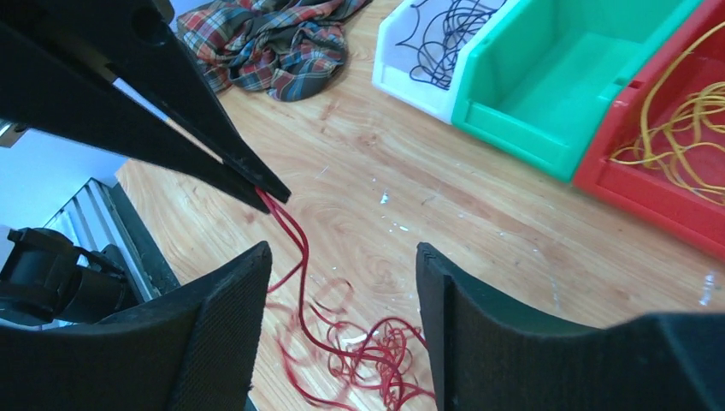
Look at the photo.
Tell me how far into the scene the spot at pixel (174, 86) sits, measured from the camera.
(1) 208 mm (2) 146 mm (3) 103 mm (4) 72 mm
3
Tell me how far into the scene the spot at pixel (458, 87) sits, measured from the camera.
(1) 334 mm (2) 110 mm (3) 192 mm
1
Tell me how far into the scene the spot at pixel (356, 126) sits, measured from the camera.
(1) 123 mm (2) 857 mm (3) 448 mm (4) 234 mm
3
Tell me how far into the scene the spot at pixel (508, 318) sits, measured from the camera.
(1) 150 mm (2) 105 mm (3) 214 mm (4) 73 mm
4
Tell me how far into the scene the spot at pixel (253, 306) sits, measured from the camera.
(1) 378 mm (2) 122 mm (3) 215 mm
2
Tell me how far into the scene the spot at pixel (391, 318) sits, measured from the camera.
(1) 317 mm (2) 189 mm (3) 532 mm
1
